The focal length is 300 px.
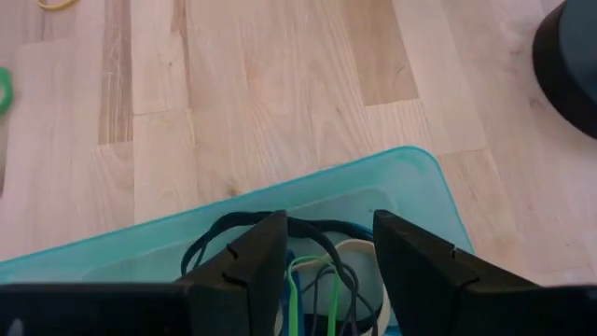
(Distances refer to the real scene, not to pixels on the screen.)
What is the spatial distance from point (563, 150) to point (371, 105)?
0.529ft

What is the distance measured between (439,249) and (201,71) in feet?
0.78

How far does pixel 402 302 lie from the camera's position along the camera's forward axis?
83mm

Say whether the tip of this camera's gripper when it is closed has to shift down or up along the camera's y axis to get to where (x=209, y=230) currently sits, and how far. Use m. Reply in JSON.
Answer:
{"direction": "down", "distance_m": 0.025}

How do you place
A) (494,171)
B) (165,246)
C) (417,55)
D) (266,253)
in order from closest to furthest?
(266,253), (165,246), (494,171), (417,55)

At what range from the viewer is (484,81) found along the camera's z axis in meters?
0.26

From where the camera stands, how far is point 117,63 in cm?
25.1

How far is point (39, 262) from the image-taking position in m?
0.21

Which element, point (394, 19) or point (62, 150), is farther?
point (394, 19)

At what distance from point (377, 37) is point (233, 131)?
0.15 m

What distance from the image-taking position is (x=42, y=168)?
0.23 m

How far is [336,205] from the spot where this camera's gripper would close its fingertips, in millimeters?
120

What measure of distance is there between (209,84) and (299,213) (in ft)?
0.42

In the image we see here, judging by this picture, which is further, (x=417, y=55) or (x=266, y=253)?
(x=417, y=55)

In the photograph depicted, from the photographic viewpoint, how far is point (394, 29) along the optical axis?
0.884 ft

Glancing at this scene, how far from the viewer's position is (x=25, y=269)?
0.21 m

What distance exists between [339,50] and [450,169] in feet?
0.44

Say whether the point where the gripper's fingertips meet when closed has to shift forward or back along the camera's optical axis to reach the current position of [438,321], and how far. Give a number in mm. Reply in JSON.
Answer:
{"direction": "back", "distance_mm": 44}

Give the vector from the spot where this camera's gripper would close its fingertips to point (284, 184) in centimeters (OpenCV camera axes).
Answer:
(-2.3, -0.7, 12.1)

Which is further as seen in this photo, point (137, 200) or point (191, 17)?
point (191, 17)

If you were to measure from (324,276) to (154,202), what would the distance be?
0.444 ft

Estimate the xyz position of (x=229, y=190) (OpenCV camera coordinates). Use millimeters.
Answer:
(-54, 16, 228)

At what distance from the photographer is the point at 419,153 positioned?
0.24m

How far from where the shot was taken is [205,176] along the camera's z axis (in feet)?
0.75

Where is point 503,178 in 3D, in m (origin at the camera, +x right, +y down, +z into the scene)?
(0.160, 0.007, 0.238)

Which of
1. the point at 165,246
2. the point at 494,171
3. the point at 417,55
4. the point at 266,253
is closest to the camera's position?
the point at 266,253

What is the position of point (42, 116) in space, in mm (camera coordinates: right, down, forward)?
(-204, -42, 237)
